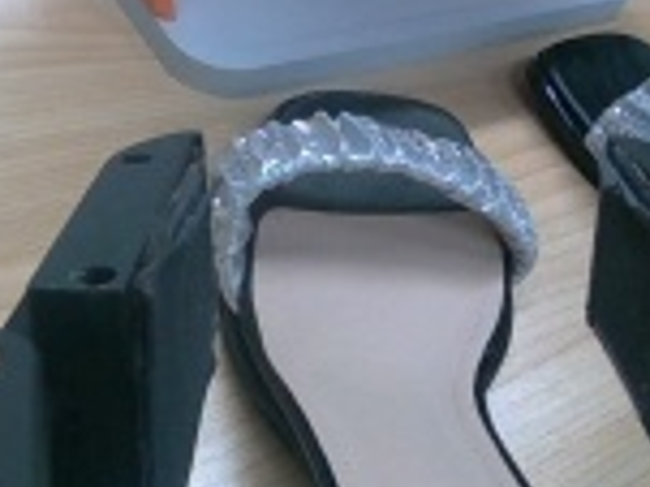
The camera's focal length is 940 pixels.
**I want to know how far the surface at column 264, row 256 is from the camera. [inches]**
9.9

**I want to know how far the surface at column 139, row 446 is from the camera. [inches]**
3.2

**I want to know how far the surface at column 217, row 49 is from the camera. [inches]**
12.4

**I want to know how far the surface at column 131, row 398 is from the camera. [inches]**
3.2

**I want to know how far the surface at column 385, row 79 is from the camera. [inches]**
13.7

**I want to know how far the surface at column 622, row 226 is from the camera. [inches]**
4.2

